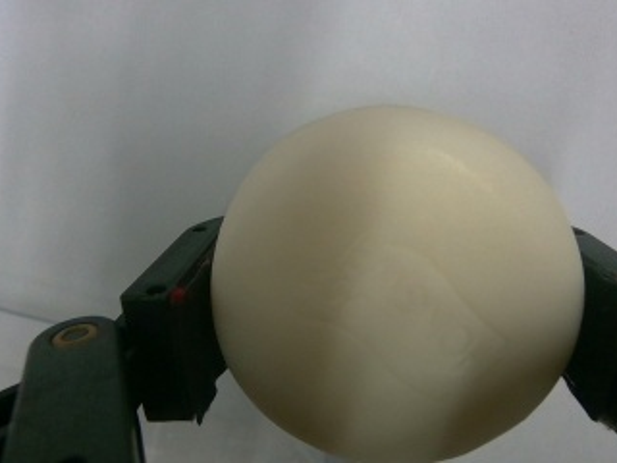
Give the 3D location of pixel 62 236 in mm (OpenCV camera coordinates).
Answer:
(-67, 1, 120)

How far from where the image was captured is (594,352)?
70mm

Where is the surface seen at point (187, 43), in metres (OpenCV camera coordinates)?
(-0.030, -0.046, 0.106)

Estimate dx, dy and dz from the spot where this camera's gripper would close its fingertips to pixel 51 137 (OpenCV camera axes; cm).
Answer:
(-8.6, -3.2, 0.2)

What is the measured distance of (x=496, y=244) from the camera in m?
0.065

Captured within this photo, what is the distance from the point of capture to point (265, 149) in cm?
11.0

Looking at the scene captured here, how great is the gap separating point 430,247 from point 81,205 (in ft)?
0.316

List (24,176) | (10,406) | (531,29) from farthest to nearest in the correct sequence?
(24,176), (531,29), (10,406)

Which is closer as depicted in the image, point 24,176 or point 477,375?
point 477,375

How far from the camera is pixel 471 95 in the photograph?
0.102 meters

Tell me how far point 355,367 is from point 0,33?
117 mm

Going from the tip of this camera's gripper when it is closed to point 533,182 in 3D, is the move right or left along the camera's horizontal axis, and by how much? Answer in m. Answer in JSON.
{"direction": "right", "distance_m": 0.019}

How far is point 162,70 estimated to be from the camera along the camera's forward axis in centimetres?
10.8

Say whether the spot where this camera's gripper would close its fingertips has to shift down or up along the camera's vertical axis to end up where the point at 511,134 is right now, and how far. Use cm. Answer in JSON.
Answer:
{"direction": "up", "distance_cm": 3.3}

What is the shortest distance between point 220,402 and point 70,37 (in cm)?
10.6

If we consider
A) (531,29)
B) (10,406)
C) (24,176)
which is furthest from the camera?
(24,176)

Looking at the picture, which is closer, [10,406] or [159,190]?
[10,406]

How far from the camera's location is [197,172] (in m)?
0.113

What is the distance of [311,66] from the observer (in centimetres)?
10.4

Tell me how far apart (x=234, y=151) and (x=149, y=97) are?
2.5 centimetres

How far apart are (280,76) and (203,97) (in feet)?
0.067

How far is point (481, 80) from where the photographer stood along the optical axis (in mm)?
101

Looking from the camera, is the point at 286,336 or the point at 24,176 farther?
the point at 24,176

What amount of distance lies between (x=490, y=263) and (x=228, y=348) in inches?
1.94

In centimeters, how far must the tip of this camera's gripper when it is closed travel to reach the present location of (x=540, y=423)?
7.3

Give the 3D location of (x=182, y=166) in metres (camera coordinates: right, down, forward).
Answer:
(-0.033, -0.017, 0.113)

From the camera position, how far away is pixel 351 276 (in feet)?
0.223
